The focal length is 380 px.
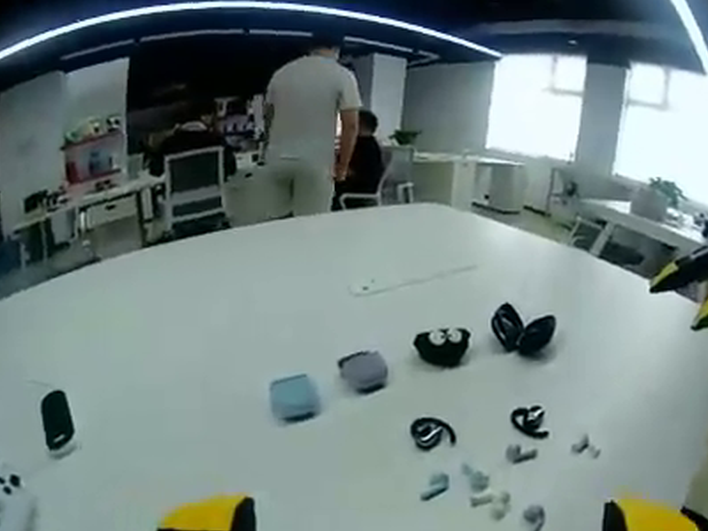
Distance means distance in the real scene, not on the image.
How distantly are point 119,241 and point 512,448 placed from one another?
10.389ft

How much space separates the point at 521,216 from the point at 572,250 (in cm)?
389.3

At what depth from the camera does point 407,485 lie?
11.22 inches

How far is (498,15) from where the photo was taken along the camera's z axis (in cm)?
373.8

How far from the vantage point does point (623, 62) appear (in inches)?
130.70

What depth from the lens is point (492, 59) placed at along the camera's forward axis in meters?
5.025

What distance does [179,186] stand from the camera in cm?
239.9

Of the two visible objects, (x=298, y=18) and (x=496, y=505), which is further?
(x=298, y=18)

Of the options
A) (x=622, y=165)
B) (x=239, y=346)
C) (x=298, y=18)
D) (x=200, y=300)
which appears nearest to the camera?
(x=239, y=346)

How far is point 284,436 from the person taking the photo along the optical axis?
34.7 centimetres

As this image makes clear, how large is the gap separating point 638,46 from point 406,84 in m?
4.327

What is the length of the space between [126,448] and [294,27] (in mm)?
5450

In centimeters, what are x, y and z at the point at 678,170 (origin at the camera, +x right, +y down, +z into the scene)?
(369.0, -134.4, 308.9)

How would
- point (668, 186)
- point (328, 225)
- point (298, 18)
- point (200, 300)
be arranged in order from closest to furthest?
point (200, 300) < point (328, 225) < point (668, 186) < point (298, 18)

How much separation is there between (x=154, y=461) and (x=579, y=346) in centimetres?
58.9

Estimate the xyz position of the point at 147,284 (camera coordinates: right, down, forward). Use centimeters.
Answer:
(-45.2, 2.2, 72.6)

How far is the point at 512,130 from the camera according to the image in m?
5.001

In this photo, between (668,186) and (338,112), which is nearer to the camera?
(338,112)

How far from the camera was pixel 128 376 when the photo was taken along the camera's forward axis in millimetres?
435

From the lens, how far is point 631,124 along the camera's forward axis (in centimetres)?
351.2

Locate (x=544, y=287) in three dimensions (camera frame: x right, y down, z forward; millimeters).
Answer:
(383, 37, 688)

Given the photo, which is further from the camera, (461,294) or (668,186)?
(668,186)

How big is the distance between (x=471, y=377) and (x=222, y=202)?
2.526 metres
